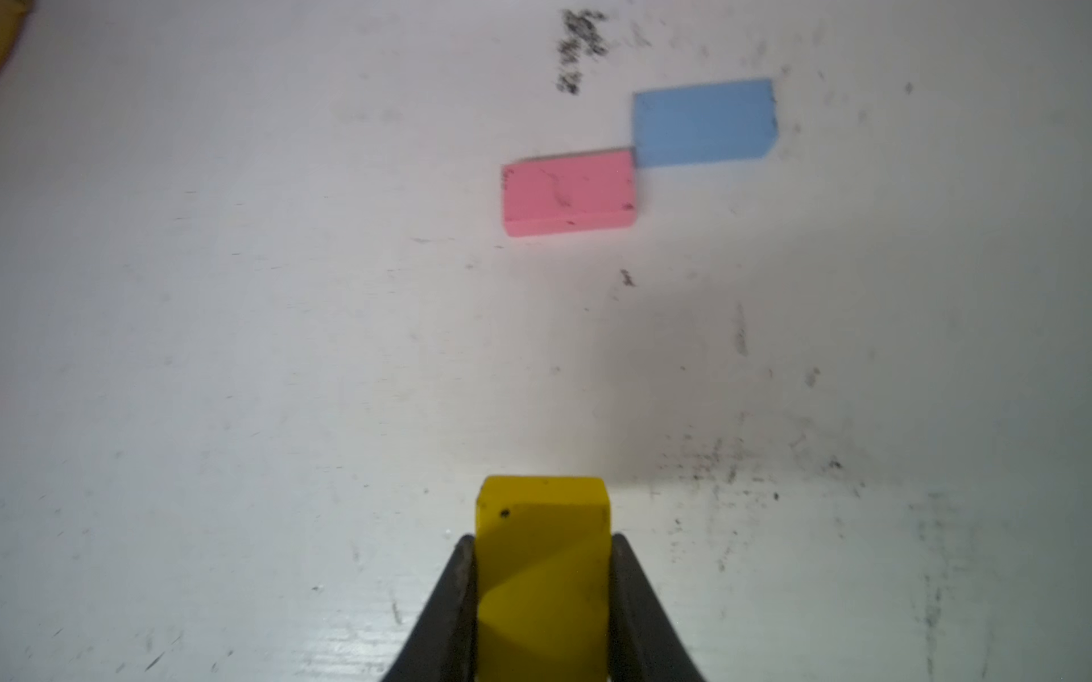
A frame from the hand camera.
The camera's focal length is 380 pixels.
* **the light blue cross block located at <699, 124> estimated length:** 0.06 m.
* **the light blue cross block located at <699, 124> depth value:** 0.17 m.
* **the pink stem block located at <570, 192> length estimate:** 0.06 m.
